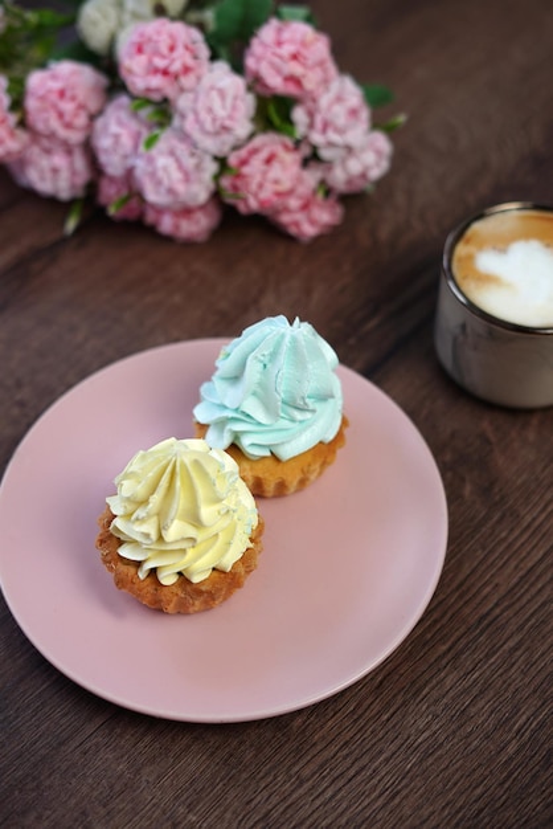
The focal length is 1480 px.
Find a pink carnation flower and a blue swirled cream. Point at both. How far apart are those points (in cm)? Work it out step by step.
Pink carnation flower: pixel (217, 110), depth ≈ 74.4 cm
Blue swirled cream: pixel (181, 511), depth ≈ 61.4 cm
Offset across the image ≈ 19.4 cm
Depth offset = 74.4 - 61.4 = 13.0 cm
Total distance = sqrt(offset across the image^2 + depth offset^2) = sqrt(19.4^2 + 13.0^2) = 23.4 cm
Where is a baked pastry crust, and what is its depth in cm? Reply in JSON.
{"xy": [181, 585], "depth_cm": 62.6}
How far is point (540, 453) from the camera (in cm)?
72.2
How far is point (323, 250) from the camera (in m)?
0.814
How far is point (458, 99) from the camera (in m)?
0.903
